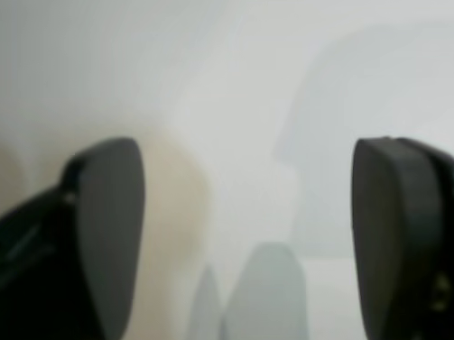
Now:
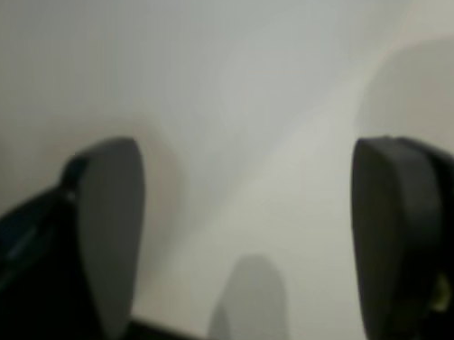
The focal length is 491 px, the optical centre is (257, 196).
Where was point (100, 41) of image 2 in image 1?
out of view
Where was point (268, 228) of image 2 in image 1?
hidden
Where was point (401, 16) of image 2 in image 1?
out of view
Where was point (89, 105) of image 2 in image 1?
out of view
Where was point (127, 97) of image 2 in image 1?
out of view
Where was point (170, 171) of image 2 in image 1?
out of view
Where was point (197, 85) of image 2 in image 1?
out of view
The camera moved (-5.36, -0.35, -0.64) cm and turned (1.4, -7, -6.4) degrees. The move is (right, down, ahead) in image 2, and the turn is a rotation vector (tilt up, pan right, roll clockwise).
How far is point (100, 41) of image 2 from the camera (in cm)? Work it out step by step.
In image 1: out of view, so can't triangulate
Depth by eye ≈ 20.5 cm
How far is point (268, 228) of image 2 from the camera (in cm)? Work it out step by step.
In image 1: hidden, so can't triangulate
Depth by eye ≈ 17.1 cm
